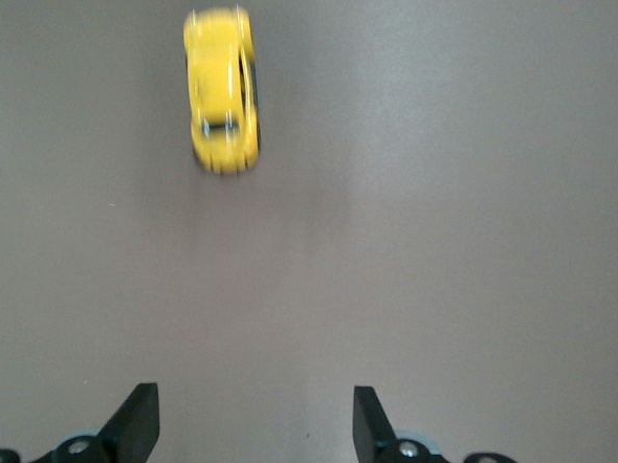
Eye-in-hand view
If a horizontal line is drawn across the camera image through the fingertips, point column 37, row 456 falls below it.
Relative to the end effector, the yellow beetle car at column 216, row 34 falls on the left.
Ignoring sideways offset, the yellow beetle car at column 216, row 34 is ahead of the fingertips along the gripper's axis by 9.2 centimetres.
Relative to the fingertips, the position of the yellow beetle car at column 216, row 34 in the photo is higher.
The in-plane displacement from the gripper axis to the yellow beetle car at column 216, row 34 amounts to 2.9 centimetres to the left and 17.8 centimetres up.
